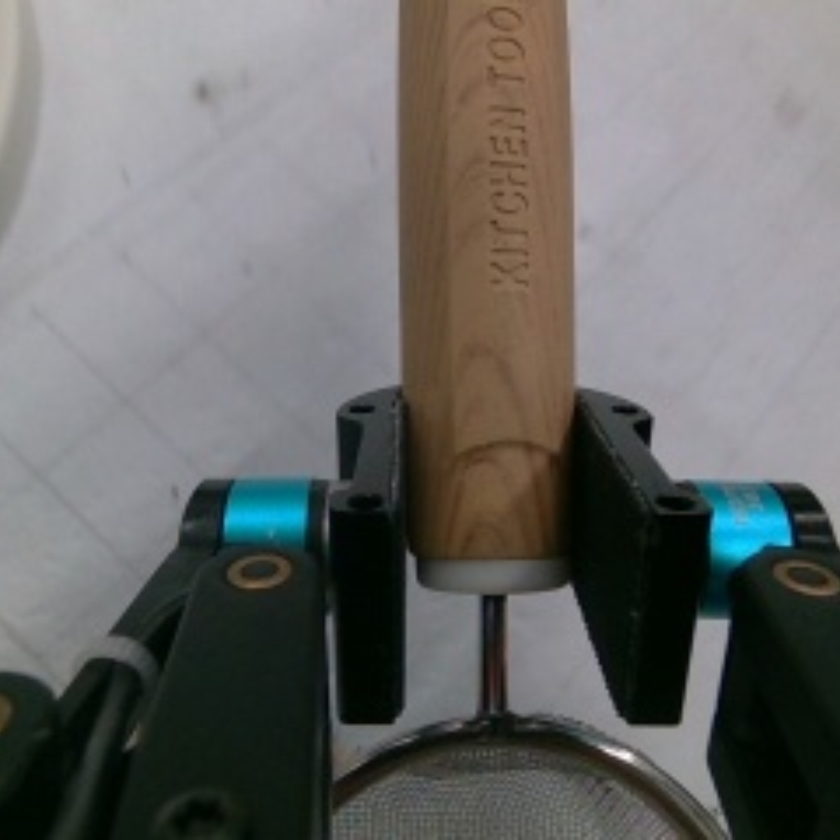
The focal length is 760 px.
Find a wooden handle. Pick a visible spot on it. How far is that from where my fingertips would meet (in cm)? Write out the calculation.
Where the fingertips would meet: at (478, 470), depth ≈ 11.4 cm
Wooden handle: at (481, 47), depth ≈ 9.5 cm
Forward = object depth − fingertip depth = 9.5 − 11.4 = -1.9 cm
Right of the fingertips ≈ -0.1 cm
Down from the fingertips ≈ -5.4 cm
Straight-line distance = √(forward² + right² + down²) = √((-1.9)² + (-0.1)² + (-5.4)²) = 5.7 cm
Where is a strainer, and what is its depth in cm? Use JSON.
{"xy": [502, 775], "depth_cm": 8.5}
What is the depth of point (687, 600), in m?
0.074
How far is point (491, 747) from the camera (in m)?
0.085
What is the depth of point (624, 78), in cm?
19.0
